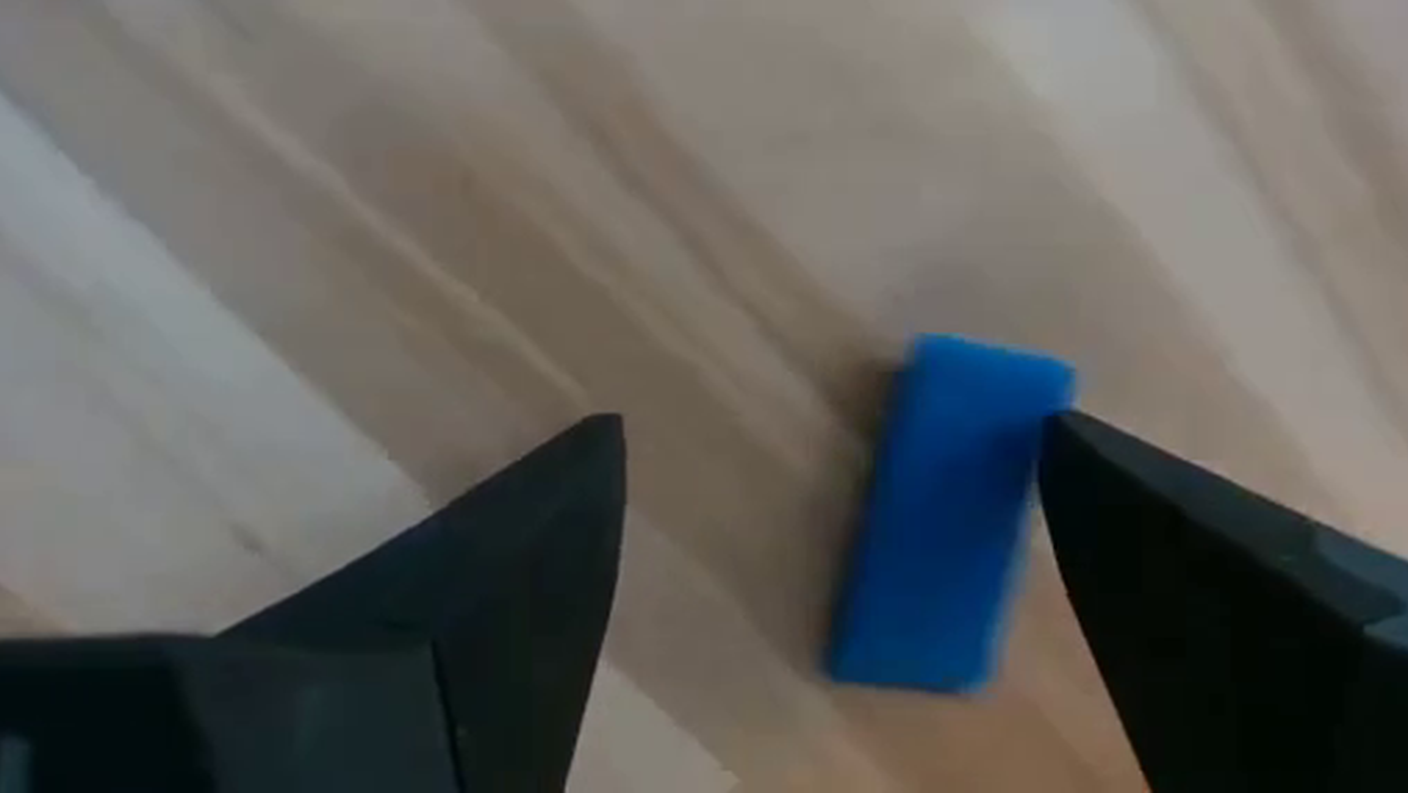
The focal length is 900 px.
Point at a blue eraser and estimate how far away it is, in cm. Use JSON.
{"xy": [979, 392], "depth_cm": 10.9}
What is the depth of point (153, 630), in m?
0.110
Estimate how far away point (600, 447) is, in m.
0.092
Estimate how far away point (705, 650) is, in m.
0.119
